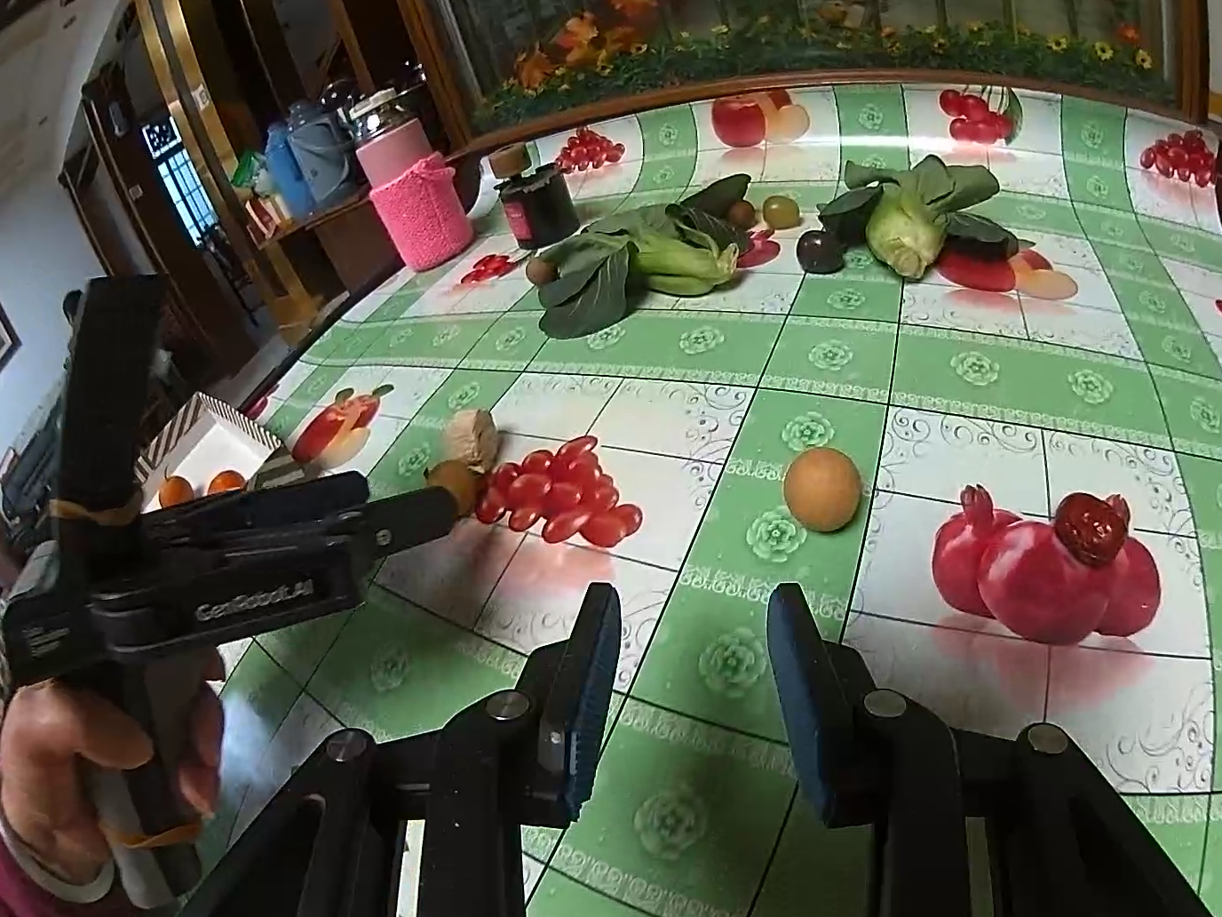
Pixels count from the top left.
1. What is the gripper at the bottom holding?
Nothing.
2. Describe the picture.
Two black grippers, one held by a hand at the left, are over a table with a green and white fruit-patterned cover, with leafy green vegetables, small round items and a striped box on it.
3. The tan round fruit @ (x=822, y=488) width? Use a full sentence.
The span of the tan round fruit @ (x=822, y=488) from edge to edge is 1.1 inches.
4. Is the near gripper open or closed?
The near gripper's jaws are open.
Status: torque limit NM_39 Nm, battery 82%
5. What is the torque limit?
NM_39 Nm
